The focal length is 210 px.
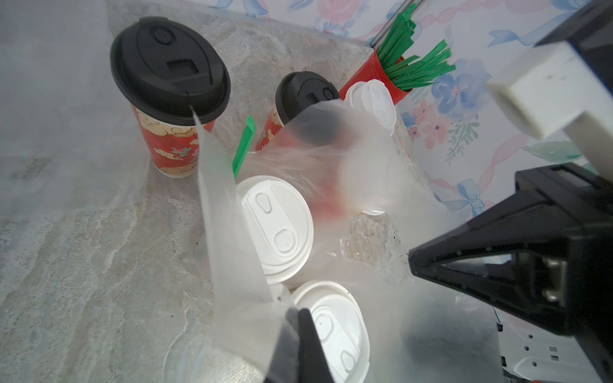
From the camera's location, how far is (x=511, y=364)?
1.108 ft

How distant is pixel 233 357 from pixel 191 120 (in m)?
0.29

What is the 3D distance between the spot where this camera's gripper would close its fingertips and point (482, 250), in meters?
0.11

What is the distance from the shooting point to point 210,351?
0.923 feet

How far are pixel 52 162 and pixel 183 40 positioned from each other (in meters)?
0.23

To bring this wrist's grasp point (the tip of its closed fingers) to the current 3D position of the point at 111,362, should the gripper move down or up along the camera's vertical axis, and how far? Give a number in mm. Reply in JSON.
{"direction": "down", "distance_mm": 123}

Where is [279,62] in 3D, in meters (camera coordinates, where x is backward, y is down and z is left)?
(-0.476, -0.275, 0.049)

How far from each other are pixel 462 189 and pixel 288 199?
66.1 cm

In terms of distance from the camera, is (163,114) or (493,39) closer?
(163,114)

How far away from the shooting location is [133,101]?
0.539ft

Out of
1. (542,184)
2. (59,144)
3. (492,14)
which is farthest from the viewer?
(492,14)

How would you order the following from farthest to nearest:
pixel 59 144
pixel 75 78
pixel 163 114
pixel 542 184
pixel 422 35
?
pixel 422 35, pixel 75 78, pixel 59 144, pixel 163 114, pixel 542 184

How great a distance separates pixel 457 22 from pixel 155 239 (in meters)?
0.83

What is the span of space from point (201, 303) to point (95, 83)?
12.61 inches

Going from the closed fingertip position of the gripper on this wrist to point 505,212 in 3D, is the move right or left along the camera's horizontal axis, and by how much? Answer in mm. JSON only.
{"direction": "right", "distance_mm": 119}

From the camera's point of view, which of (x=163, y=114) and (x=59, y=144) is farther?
(x=59, y=144)

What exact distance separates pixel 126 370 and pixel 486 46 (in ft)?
2.93

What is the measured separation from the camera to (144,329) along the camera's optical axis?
0.838 feet

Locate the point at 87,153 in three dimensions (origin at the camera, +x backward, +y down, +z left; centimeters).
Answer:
(-27.1, -5.0, 27.2)

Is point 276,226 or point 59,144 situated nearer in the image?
point 276,226

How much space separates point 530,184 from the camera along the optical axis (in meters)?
0.13

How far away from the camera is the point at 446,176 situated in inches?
26.29

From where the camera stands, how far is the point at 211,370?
0.28m

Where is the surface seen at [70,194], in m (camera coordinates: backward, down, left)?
(-0.254, -0.001, 0.275)

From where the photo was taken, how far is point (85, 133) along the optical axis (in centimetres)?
27.6

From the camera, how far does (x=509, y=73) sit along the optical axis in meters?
0.09

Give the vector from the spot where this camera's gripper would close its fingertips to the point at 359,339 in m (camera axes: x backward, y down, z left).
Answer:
(-0.106, 0.077, -0.054)
